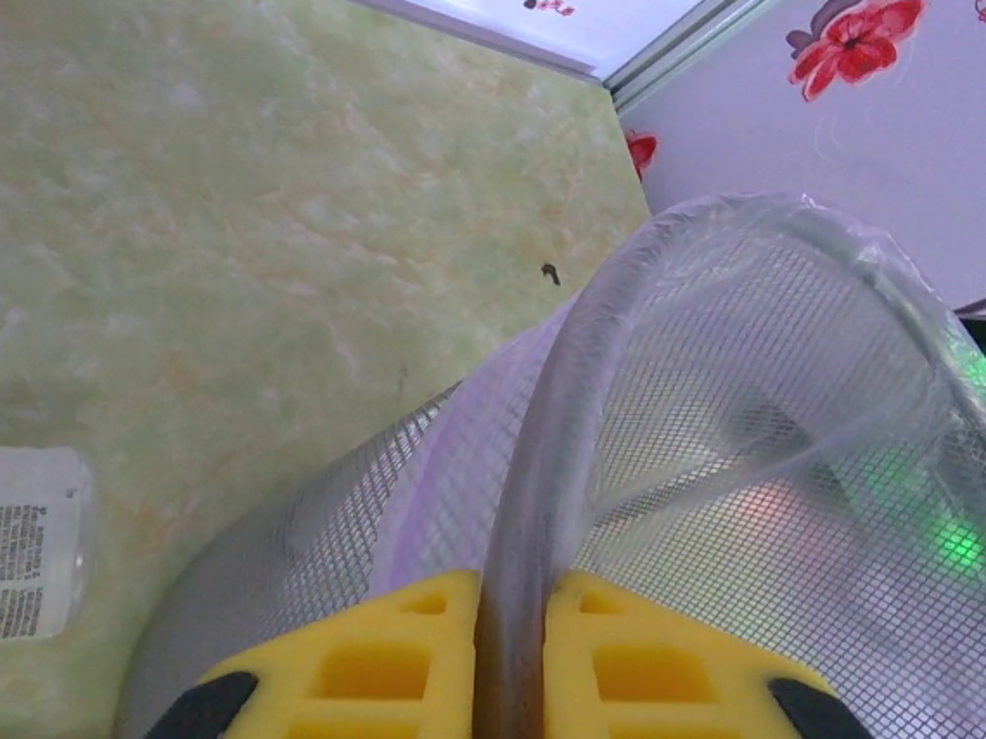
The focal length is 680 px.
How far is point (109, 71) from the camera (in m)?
0.368
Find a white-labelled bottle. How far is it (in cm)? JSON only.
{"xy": [9, 542], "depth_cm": 22.0}
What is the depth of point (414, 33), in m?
0.551
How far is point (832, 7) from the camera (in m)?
0.630
